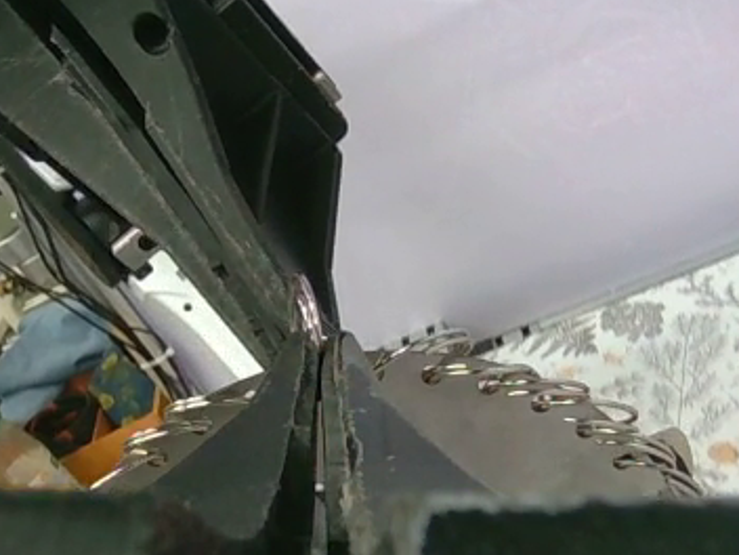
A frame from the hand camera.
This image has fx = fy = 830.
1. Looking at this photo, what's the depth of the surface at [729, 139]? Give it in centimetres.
79.7 centimetres
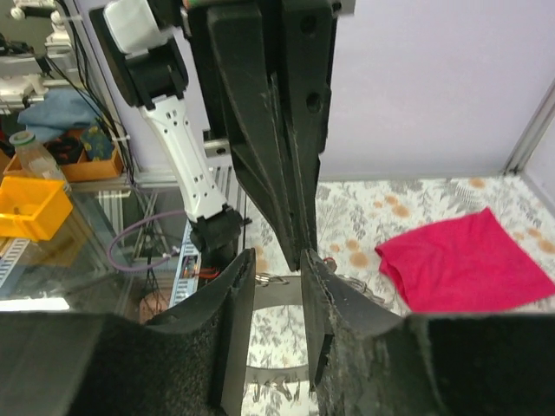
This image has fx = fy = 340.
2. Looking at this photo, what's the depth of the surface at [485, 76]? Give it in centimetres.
74.9 centimetres
